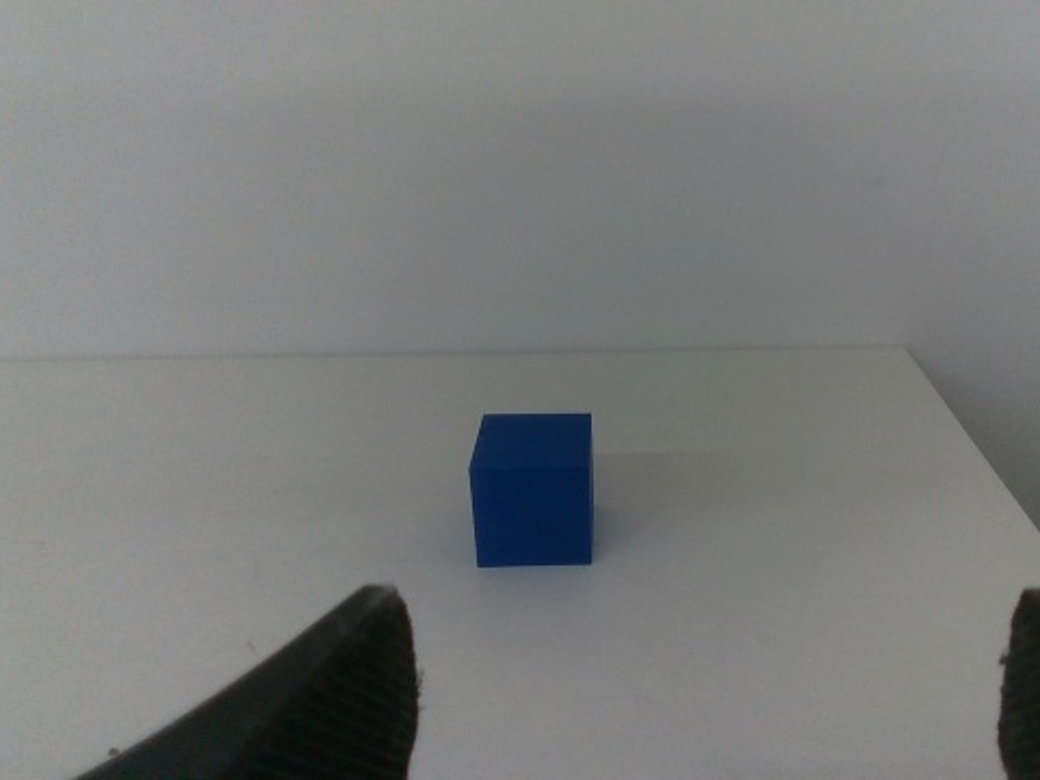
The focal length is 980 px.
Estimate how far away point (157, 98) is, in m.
0.584
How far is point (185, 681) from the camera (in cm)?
35.9
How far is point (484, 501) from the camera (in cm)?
40.7
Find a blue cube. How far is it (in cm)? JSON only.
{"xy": [529, 462], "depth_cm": 40.7}
